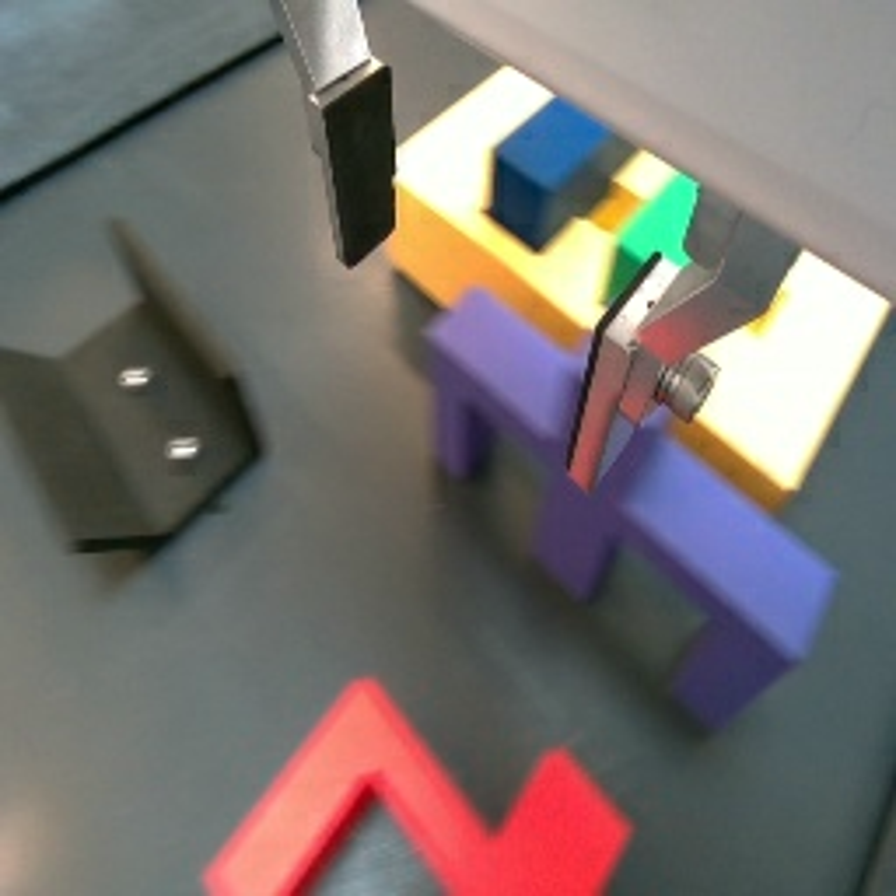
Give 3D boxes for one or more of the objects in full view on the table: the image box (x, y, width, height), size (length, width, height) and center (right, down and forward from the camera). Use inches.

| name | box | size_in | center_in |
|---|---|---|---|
| purple E-shaped block | [427, 290, 409, 438] | [6.1, 1.3, 3.3] | [2.3, 0.6, 8.8] |

